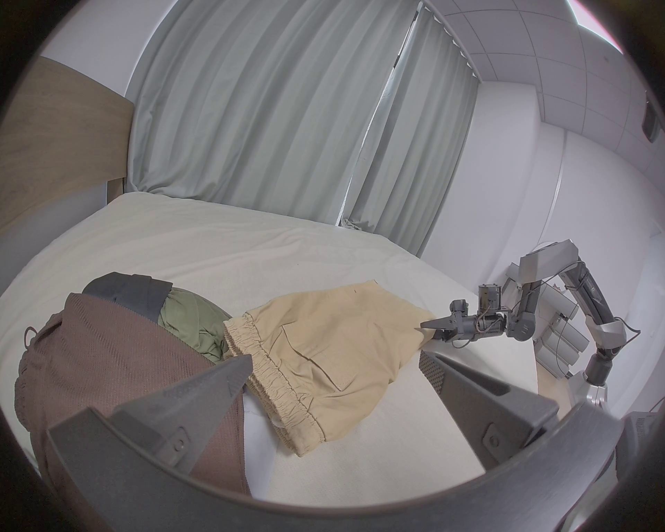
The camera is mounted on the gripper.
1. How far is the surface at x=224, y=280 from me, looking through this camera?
13.4 inches
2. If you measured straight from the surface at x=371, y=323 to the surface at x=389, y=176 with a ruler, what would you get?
57.1 inches
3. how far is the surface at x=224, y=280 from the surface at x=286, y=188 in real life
36.4 inches
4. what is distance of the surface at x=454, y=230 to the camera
73.3 inches
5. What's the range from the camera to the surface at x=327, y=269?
22.3 inches
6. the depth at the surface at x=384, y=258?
37.5 inches
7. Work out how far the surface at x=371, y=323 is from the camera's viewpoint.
12.4 inches
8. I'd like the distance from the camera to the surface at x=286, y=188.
43.0 inches
